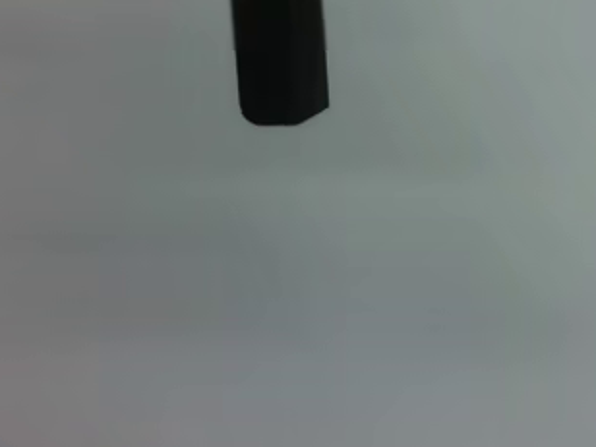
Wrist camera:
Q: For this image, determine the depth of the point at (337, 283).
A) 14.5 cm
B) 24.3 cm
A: B) 24.3 cm
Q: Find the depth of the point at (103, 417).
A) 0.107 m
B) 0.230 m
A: B) 0.230 m
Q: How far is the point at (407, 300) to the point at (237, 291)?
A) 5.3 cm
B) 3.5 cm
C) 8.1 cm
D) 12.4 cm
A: B) 3.5 cm
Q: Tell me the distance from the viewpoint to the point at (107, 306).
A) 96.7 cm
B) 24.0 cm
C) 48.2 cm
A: B) 24.0 cm
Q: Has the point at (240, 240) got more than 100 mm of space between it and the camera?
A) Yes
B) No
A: A) Yes
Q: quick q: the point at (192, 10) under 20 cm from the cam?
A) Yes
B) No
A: B) No
